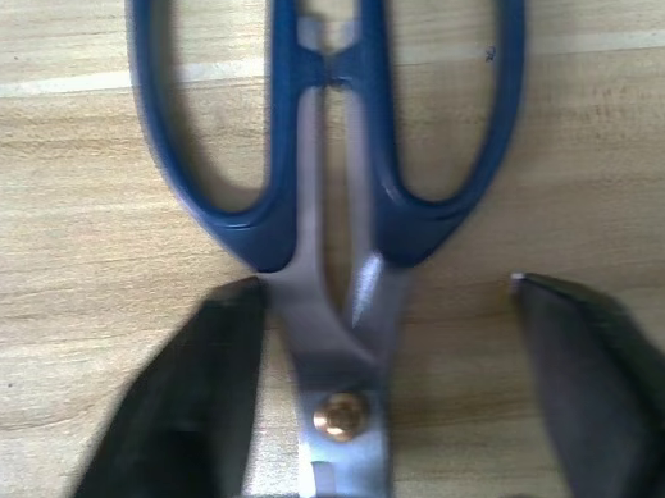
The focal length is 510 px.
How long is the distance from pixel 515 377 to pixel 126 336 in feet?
0.277

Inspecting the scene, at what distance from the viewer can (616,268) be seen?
4.11 inches

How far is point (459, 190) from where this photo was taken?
10.5 cm

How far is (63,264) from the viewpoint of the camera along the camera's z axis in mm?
115

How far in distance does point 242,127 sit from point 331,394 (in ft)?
0.198

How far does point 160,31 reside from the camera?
11.4 centimetres

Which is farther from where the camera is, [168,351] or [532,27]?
[532,27]

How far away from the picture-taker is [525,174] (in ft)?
0.348

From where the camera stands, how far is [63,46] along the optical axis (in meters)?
0.117

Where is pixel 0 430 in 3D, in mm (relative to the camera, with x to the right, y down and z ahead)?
(-74, 41, 115)

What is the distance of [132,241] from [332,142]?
0.161 ft

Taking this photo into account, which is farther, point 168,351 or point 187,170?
point 187,170

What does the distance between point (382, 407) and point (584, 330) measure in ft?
0.140

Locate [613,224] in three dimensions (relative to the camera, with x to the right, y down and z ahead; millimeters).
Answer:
(60, -5, 105)

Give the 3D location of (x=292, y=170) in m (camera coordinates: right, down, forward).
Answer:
(-0.008, -0.016, 0.105)

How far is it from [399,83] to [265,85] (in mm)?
29

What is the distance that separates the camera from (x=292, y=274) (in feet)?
0.342

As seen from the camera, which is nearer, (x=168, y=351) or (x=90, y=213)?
(x=168, y=351)

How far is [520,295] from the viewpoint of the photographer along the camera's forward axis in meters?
0.100

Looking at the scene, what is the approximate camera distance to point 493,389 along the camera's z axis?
104 millimetres

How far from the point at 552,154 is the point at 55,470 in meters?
0.129
